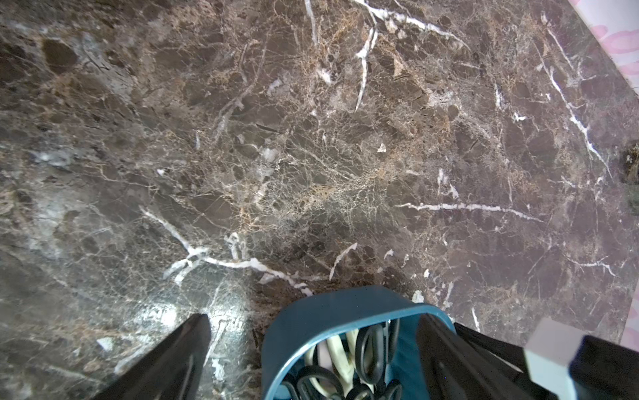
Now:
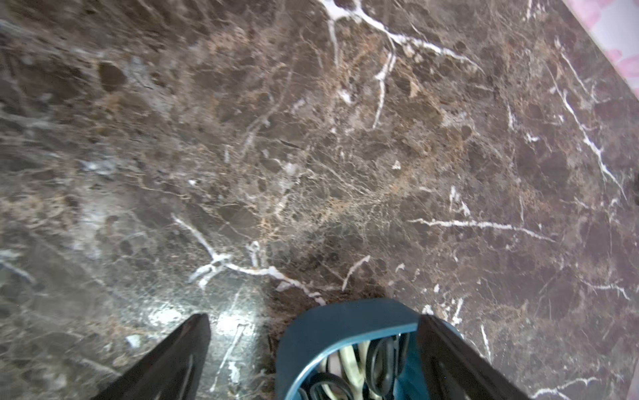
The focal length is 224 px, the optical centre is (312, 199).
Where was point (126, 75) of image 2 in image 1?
[77, 54]
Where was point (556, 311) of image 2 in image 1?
[545, 290]
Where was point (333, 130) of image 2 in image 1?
[314, 112]
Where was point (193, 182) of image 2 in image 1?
[161, 171]
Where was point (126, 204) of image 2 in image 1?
[87, 197]
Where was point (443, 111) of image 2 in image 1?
[428, 90]
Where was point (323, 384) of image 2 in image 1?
[311, 377]
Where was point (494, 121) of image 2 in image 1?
[481, 101]
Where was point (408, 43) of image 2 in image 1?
[391, 18]
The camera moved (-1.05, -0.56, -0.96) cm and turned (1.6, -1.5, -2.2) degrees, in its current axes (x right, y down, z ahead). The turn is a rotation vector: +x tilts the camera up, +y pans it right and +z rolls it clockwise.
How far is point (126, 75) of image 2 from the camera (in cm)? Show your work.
Same point in image 1: (77, 54)
Lens distortion: small, but non-square pixels can throw off triangulation
Depth by eye ~ 15.1 cm
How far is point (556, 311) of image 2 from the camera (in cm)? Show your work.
Same point in image 1: (545, 290)
Lens distortion: small, but non-square pixels can throw off triangulation
Depth by eye ~ 34.9 cm
